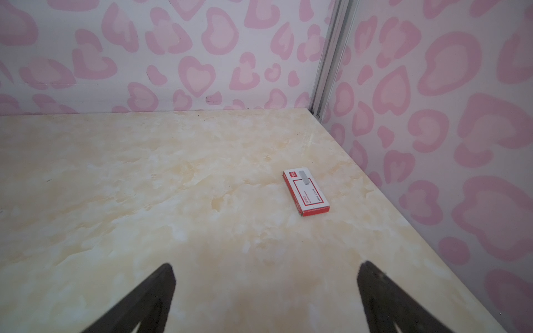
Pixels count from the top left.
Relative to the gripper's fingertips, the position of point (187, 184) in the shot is higher.
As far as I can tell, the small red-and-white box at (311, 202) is 239 millimeters from the camera.
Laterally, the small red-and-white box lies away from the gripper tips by 59 millimeters right.
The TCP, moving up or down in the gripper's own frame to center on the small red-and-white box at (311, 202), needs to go 57 millimeters down.
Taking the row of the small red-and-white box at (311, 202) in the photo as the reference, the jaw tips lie below it.
